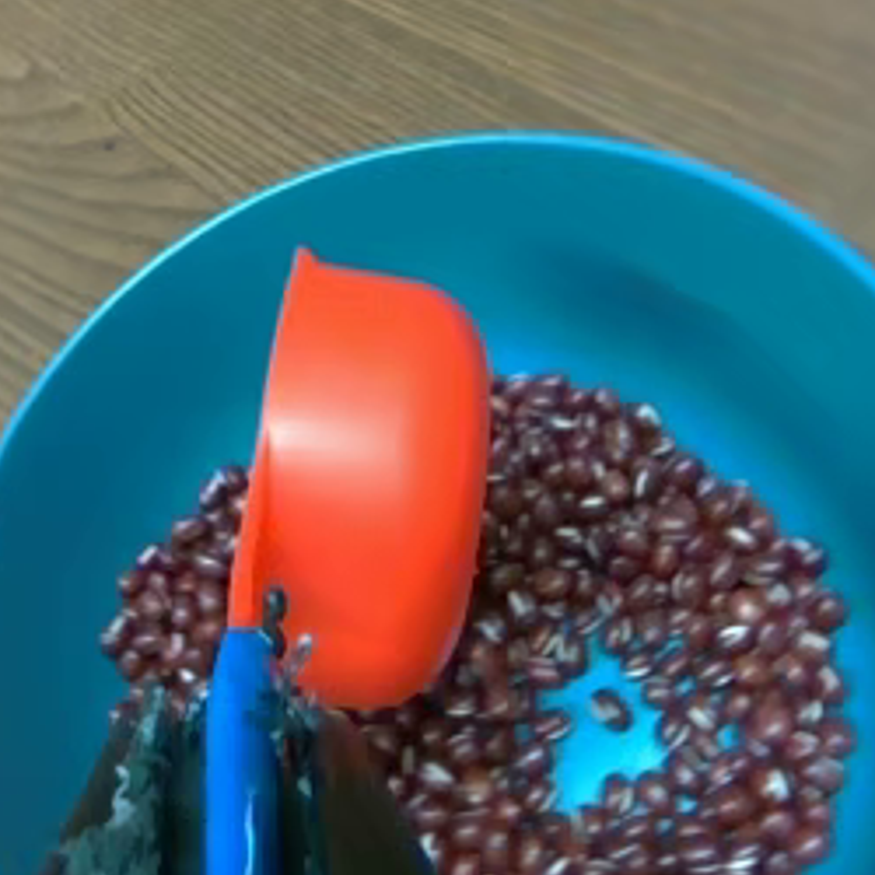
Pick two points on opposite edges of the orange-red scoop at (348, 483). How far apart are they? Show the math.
Physical size ≈ 3.0 cm
Opposite edges: (255, 466), (482, 508)
Apparent size = sqrt((482 - 255)^2 + (508 - 466)^2) = 231 px
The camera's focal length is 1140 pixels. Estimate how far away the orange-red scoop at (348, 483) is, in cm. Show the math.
Depth = focal length * physical size / apparent size = 1140 * 3.0 / 231 = 14.8 cm
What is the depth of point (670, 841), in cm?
19.1
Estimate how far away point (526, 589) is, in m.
0.221
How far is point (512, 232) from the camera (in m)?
0.226
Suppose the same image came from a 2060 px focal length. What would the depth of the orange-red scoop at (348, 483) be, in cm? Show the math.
Depth = focal length * physical size / apparent size = 2060 * 3.0 / 231 = 26.8 cm
